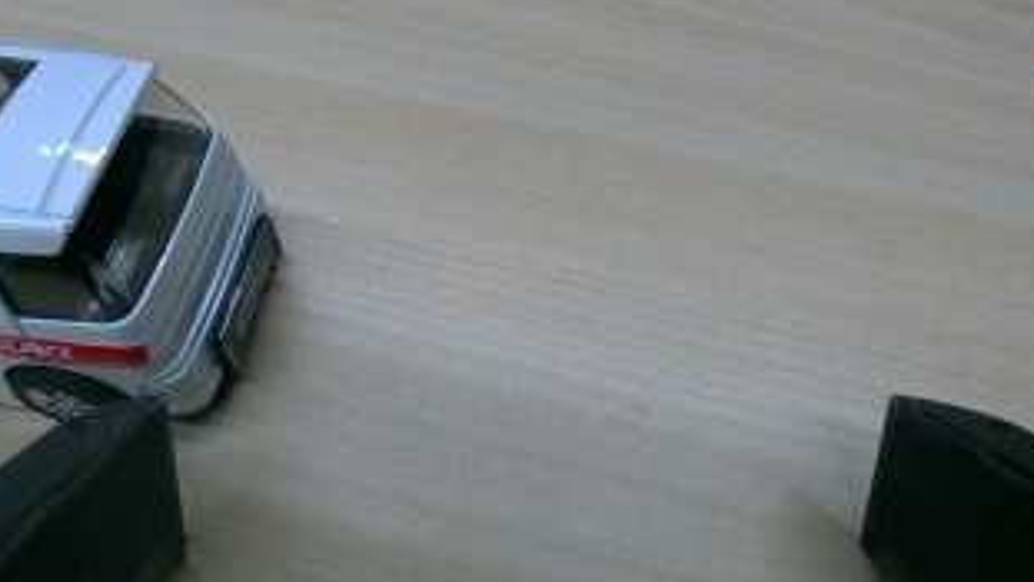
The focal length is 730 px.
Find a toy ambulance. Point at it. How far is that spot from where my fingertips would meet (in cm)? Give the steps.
Where the fingertips would meet: at (514, 414), depth ≈ 11.2 cm
Toy ambulance: at (31, 247), depth ≈ 7.6 cm
Forward = object depth - fingertip depth = 7.6 - 11.2 = -3.6 cm
Right of the fingertips ≈ -5.4 cm
Down from the fingertips ≈ -2.0 cm
Distance = sqrt(forward^2 + right^2 + down^2) = sqrt((-3.6)^2 + (-5.4)^2 + (-2.0)^2) = 6.8 cm
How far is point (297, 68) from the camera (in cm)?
14.2
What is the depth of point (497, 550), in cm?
9.7
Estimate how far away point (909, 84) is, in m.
0.14
